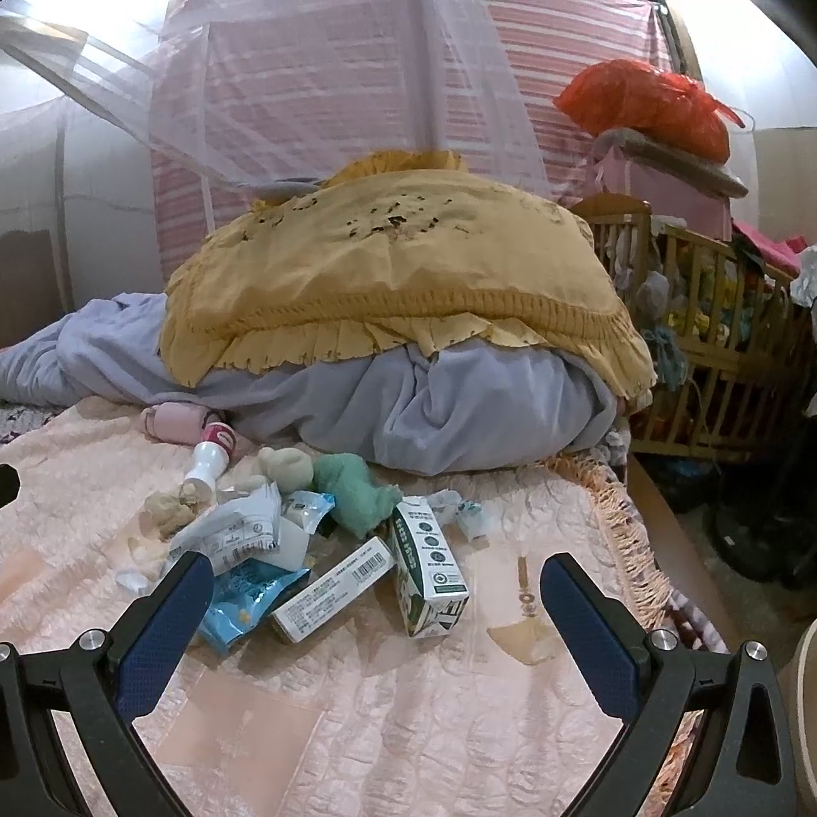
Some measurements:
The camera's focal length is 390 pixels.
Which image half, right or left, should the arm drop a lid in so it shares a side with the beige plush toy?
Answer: left
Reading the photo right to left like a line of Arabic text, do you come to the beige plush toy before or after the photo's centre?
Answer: after
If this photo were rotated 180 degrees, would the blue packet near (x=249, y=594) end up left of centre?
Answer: no
